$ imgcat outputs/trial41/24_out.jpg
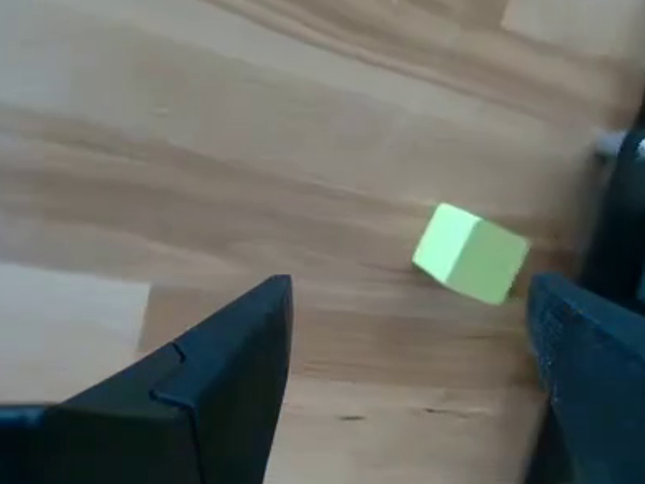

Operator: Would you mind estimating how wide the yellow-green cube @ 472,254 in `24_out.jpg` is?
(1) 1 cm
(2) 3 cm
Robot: (2) 3 cm
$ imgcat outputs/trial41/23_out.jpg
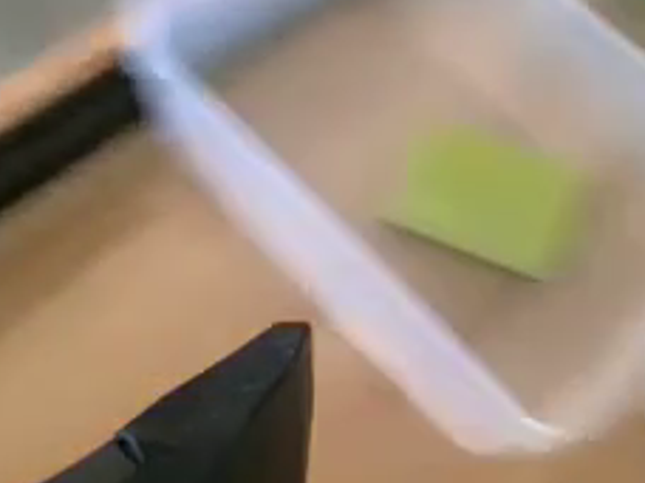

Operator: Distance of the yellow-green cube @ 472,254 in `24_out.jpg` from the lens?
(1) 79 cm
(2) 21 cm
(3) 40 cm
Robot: (2) 21 cm
